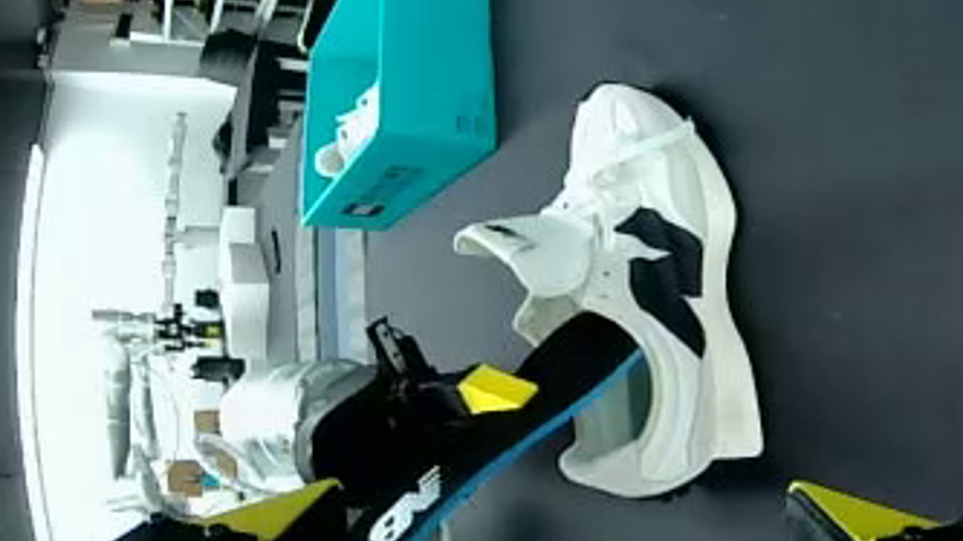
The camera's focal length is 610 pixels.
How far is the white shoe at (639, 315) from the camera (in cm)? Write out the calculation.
Real span ≈ 20.7 cm
Endpoints: (570, 172), (711, 464)
Apparent span = sqrt((711 - 570)^2 + (464 - 172)^2) = 324 px
Distance from the camera = focal length * real span / apparent span = 610 * 20.7 / 324 = 39.0 cm
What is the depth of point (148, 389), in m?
2.106
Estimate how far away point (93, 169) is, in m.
3.642
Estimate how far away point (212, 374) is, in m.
3.592
